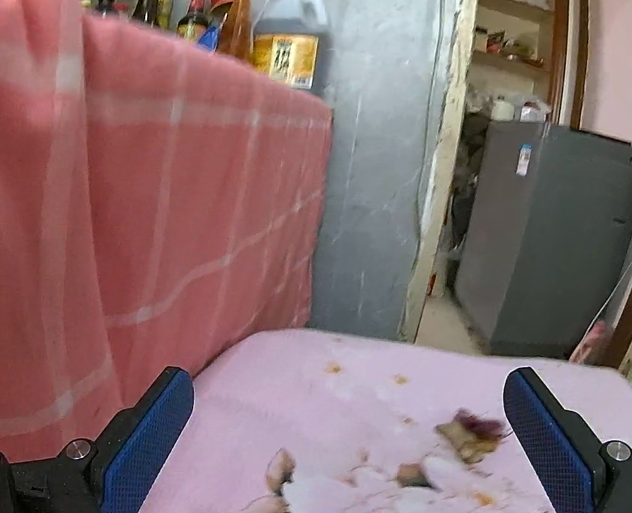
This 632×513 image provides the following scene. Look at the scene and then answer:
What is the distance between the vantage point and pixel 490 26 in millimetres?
1597

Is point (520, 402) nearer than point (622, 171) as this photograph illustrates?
Yes

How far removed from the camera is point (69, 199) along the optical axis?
89 millimetres

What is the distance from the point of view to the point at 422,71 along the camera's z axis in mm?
616

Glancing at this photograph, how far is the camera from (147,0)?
0.474 metres

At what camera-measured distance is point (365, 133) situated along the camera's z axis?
0.670m

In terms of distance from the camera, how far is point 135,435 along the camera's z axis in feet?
0.235

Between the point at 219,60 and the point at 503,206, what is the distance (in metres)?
1.225

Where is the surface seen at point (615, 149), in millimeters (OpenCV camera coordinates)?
(982, -369, 884)

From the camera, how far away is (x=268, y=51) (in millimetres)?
567

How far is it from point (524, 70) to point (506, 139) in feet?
2.997

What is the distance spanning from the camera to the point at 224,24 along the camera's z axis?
0.506 m

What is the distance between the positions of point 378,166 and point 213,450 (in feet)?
1.951

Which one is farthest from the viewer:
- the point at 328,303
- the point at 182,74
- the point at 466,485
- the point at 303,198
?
the point at 328,303

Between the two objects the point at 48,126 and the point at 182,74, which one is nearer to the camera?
the point at 48,126

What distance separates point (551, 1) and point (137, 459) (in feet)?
7.978

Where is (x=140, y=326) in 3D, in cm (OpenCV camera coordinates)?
(-9.7, 3.8, 18.4)

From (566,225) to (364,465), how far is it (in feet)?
3.693

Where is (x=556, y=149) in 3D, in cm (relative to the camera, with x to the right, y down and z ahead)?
(72.7, -33.6, 91.7)

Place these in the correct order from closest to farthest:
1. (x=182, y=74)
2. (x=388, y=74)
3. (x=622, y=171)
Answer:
(x=182, y=74), (x=388, y=74), (x=622, y=171)

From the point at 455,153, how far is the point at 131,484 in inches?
28.65

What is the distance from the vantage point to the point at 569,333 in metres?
1.112

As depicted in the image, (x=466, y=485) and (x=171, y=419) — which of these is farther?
(x=466, y=485)
